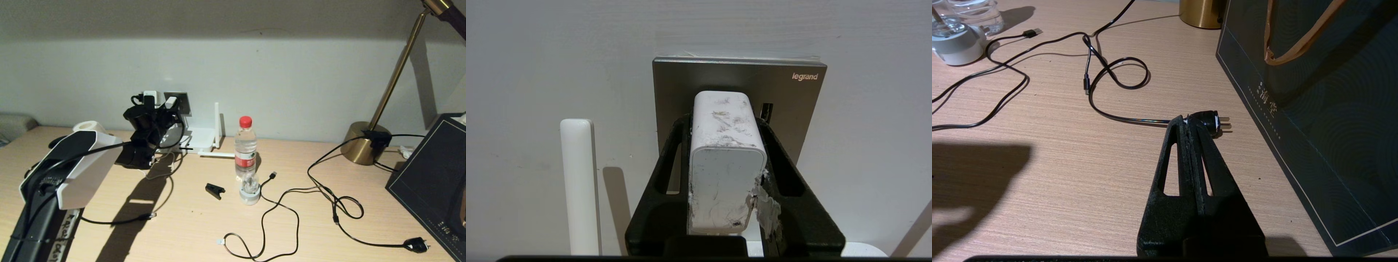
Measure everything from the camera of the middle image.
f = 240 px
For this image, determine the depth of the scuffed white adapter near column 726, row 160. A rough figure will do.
9 centimetres.

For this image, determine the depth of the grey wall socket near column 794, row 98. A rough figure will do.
12 centimetres.

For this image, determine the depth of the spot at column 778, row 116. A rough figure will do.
13 centimetres.

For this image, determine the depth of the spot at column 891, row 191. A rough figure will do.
17 centimetres.

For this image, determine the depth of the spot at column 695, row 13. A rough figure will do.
11 centimetres.

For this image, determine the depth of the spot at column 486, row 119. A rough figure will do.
14 centimetres.

